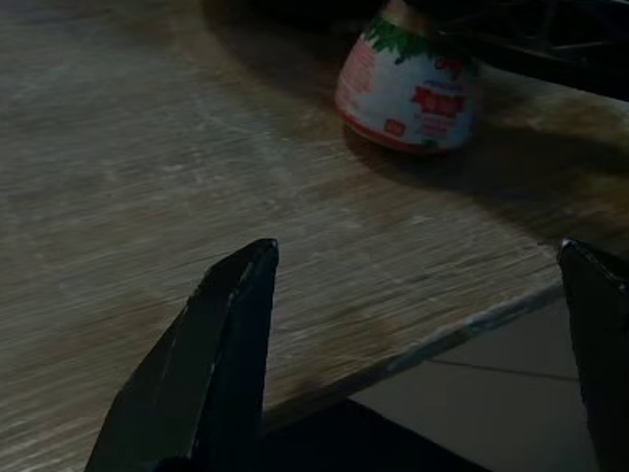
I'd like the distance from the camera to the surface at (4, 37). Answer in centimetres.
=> 21.1 centimetres
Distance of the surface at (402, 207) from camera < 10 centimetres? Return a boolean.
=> False
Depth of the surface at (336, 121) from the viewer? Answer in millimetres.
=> 197 millimetres
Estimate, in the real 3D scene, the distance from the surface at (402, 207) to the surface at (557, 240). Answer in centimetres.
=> 4.3 centimetres
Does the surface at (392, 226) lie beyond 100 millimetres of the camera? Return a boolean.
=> True
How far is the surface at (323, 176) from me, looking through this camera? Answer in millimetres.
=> 180 millimetres
